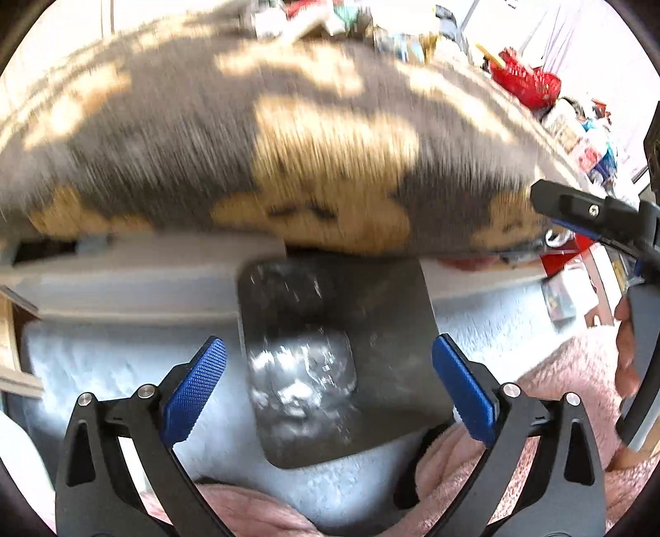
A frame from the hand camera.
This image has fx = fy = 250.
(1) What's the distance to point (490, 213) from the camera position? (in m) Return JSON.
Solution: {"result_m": 0.176}
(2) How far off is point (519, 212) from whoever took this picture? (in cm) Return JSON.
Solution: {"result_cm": 17.9}
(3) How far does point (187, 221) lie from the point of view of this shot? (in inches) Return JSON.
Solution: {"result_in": 4.9}
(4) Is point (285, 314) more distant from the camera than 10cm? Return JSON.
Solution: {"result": true}
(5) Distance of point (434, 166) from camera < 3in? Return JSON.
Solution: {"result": false}
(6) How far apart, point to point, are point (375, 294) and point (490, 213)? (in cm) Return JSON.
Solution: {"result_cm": 14.1}
